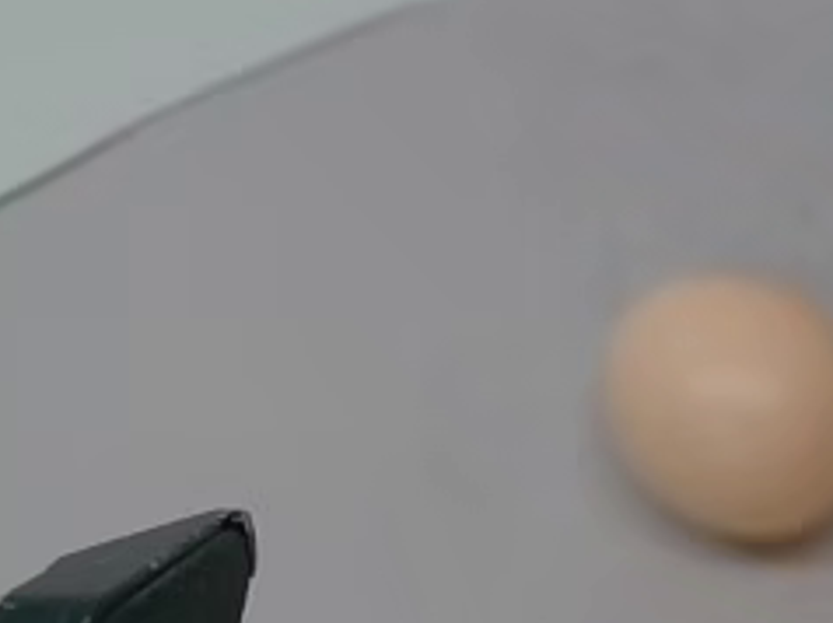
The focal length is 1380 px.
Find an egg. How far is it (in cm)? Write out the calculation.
Location: (743, 407)
Edge pixels: (740, 274), (740, 547)
Size in the image = 547 - 274 = 273 px
Actual size ≈ 4.3 cm
Distance = focal length × actual size / size in the image = 1380 × 4.3 / 273 = 21.7 cm
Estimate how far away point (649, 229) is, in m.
0.276
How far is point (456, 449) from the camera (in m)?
0.248
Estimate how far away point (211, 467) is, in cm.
25.8
